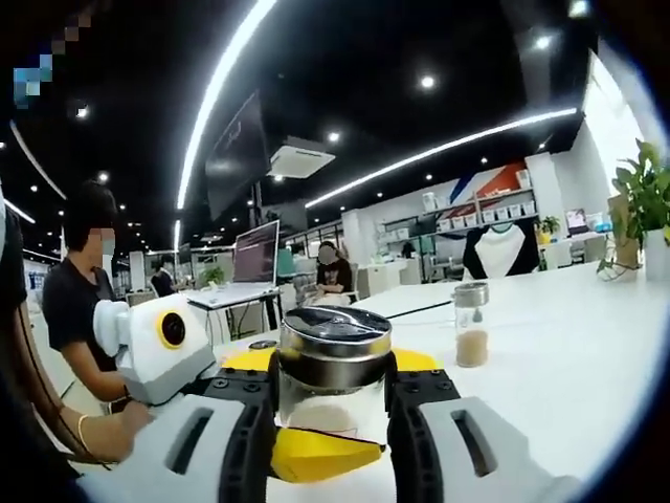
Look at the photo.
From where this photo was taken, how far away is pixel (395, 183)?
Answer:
Roughly 5.38 m
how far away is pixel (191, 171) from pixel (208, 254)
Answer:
Roughly 3.39 m
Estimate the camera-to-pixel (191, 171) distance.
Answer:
Roughly 2.68 m
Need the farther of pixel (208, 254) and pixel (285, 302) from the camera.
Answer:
Pixel (208, 254)
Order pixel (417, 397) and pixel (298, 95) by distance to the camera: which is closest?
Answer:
Pixel (417, 397)
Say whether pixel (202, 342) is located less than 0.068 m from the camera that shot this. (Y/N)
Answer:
N
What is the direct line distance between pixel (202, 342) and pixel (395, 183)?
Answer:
Roughly 5.81 m
